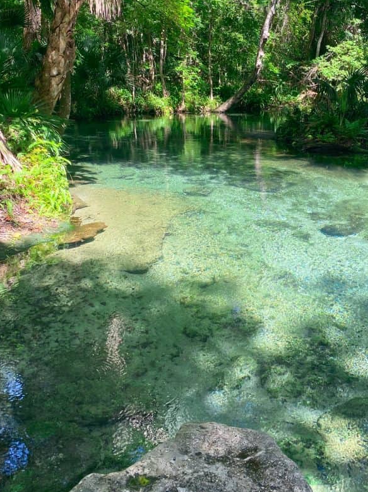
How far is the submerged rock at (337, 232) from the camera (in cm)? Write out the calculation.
Endpoints: (319, 230), (355, 233)
Real size ≈ 38.5 cm
Apparent size = √((355 − 319)² + (233 − 230)²) = 36 px
Focal length ≈ 420 px
Depth = focal length × real size ÷ apparent size = 420 × 38.5 ÷ 36 = 449.2 cm
